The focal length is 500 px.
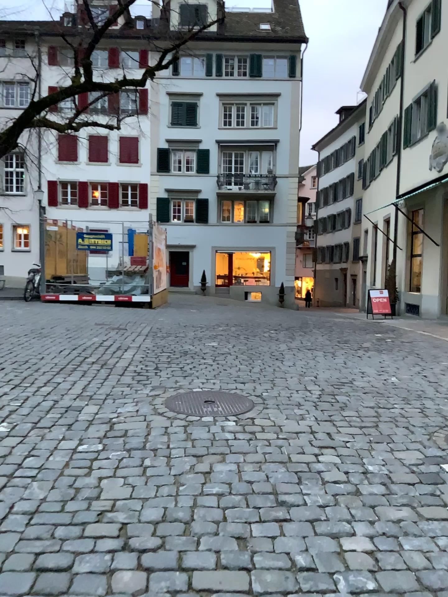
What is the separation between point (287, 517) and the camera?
246 centimetres

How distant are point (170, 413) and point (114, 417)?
1.47 feet

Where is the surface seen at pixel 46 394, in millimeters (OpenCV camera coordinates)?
(-1556, 902, 4383)

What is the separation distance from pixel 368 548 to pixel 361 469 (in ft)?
2.69

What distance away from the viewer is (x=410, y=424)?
385cm

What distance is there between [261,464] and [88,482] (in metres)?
1.03

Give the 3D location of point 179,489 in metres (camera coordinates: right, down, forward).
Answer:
(-0.24, 1.08, 2.72)

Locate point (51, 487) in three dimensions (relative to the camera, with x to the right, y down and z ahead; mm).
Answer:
(-943, 1074, 2729)

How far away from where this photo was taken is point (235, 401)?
4348 millimetres

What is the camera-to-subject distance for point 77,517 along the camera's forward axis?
2.43 meters

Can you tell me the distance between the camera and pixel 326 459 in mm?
3146

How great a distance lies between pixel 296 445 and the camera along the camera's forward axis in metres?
3.37

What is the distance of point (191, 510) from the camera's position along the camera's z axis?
251 centimetres

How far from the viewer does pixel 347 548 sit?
223 centimetres

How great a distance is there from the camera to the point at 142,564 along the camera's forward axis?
2.08 metres
